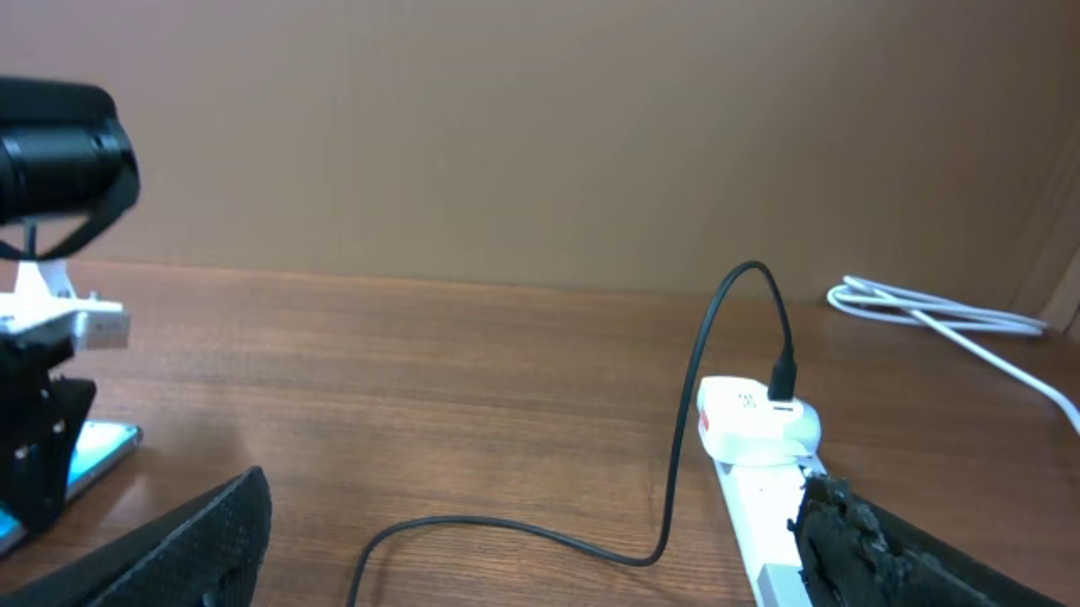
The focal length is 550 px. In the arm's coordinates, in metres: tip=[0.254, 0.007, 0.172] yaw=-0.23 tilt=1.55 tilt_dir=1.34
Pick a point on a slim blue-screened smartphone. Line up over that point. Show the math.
Slim blue-screened smartphone: at (110, 439)
Where the gripper would land: below the picture
Offset right in the picture ≈ -0.273 m
Offset up in the picture ≈ 0.213 m
Picture right, in the arm's axes = (cos(yaw), sin(yaw)) = (cos(-0.23), sin(-0.23)) = (0.974, -0.228)
Picture up, in the arm's axes = (-sin(yaw), cos(yaw)) = (0.228, 0.974)
Move = offset right · picture right + offset up · picture up = -0.273 · (0.974, -0.228) + 0.213 · (0.228, 0.974) = (-0.217, 0.270) m
New position = tip + move = (0.254, 0.007) + (-0.217, 0.270) = (0.037, 0.277) m
Distance to move = √((-0.217)² + 0.270²) = 0.346 m
Lined up before the move (within 0.02 m)? 0.346 ≥ 0.02, so no
